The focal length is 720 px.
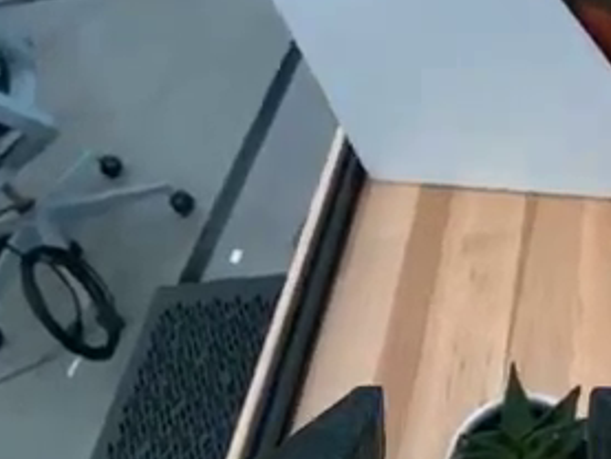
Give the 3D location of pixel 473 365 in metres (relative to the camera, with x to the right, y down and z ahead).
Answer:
(0.109, 0.088, 0.449)

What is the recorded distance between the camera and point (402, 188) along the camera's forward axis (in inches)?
22.89

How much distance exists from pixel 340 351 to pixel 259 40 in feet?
7.29

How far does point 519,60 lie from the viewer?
0.42 meters

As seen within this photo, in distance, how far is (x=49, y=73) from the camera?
3072 millimetres

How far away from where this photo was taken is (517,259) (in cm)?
48.8

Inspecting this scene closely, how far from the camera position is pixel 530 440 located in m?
0.32

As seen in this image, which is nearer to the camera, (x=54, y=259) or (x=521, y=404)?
(x=521, y=404)

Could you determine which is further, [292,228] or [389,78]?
[292,228]

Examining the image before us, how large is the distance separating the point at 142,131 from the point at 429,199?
81.59 inches

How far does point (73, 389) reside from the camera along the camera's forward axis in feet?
6.09

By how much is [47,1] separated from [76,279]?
6.971ft

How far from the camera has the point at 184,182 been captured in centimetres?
223.6

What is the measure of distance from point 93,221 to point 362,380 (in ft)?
6.36

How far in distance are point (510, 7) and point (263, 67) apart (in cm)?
213.2

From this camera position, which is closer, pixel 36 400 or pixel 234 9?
pixel 36 400

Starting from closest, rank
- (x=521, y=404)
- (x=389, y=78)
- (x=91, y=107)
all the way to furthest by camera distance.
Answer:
(x=521, y=404), (x=389, y=78), (x=91, y=107)

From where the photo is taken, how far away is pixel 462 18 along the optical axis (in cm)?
41.9

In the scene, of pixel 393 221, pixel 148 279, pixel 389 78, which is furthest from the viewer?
pixel 148 279

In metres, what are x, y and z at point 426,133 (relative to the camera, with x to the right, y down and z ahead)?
(0.088, -0.069, 0.515)

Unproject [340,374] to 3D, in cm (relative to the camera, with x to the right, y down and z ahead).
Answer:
(2.5, 10.0, 49.0)

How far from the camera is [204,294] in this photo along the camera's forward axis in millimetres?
1006

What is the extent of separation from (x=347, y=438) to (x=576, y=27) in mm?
366
